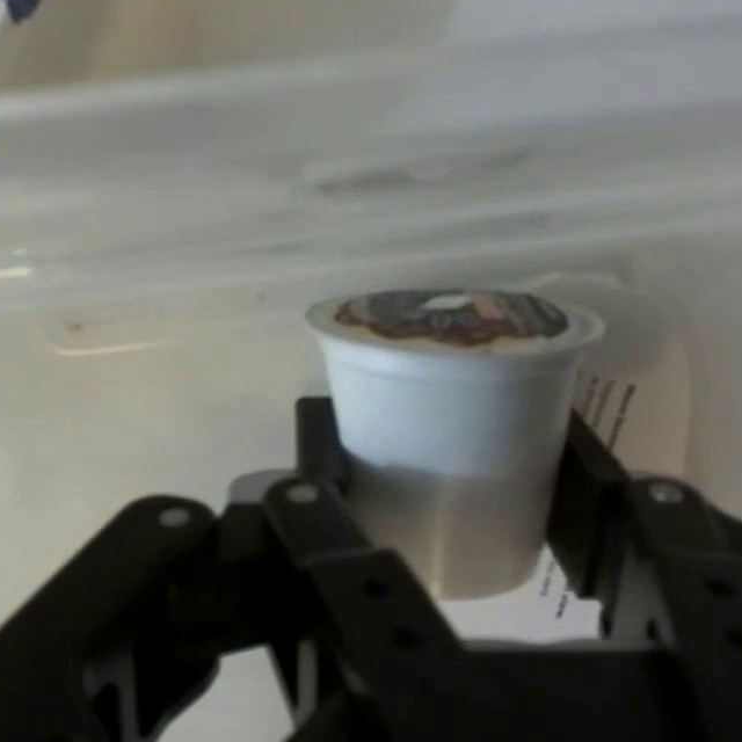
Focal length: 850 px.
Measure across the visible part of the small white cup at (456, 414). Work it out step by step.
True size: about 5.9 cm
Opposite edges: (456, 288), (456, 599)
Apparent size = 599 - 288 = 311 px
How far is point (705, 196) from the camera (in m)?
0.190
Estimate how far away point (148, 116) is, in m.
0.183
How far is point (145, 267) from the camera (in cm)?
18.8
